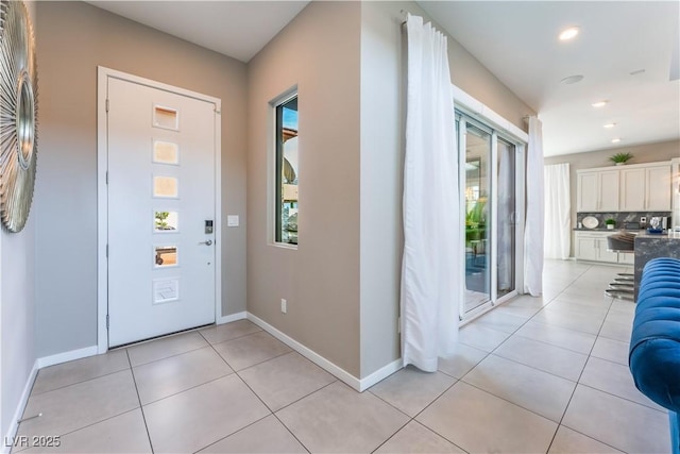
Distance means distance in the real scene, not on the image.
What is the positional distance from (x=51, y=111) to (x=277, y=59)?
72.9 inches

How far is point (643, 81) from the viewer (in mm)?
3555

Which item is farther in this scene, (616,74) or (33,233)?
(616,74)

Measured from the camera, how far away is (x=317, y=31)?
2.25m

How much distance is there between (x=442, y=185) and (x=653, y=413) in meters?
1.83

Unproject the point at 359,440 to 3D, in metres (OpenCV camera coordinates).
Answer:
(0.10, 1.11, 1.49)

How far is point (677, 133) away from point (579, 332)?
19.3ft

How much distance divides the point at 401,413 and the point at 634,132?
732 cm

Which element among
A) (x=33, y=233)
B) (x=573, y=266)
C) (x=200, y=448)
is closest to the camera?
(x=200, y=448)

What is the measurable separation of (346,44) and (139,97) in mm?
1971

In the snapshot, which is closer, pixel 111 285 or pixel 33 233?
pixel 33 233

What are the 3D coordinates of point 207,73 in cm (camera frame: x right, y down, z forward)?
(-139, -161, 300)

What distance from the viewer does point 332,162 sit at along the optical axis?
2133mm

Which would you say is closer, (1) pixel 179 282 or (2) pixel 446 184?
(2) pixel 446 184

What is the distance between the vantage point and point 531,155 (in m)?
4.09

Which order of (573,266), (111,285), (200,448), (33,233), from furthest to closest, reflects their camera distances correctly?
(573,266)
(111,285)
(33,233)
(200,448)

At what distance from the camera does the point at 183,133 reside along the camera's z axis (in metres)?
2.84

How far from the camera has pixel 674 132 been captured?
557 cm

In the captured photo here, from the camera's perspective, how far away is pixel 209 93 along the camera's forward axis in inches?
119

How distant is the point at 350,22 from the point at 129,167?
221cm

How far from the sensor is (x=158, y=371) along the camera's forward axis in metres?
2.15

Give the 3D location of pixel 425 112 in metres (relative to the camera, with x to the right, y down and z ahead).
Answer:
(0.65, -0.87, 2.17)

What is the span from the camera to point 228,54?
3111 millimetres
